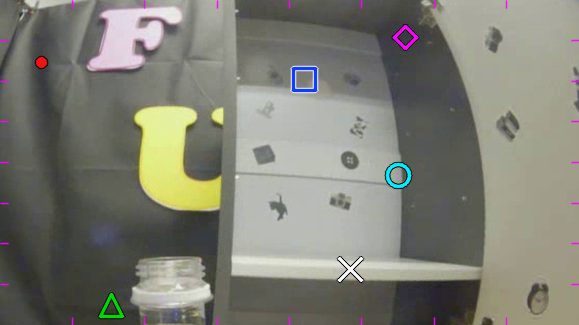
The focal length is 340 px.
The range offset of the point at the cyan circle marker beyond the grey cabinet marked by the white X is 37cm.
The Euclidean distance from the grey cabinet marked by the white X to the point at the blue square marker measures 55cm.
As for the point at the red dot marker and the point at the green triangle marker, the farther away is the point at the red dot marker.
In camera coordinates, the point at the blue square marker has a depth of 79cm.
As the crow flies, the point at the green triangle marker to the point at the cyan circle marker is 81cm.
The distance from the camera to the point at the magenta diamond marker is 71cm.
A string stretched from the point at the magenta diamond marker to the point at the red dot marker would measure 108cm.
